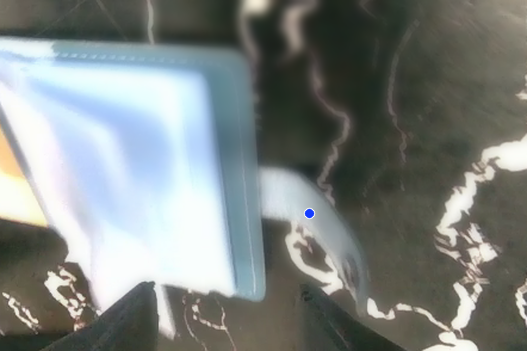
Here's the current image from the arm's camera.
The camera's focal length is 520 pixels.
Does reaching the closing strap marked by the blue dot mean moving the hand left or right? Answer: right
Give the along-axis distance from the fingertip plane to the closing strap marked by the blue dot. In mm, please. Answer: 31mm
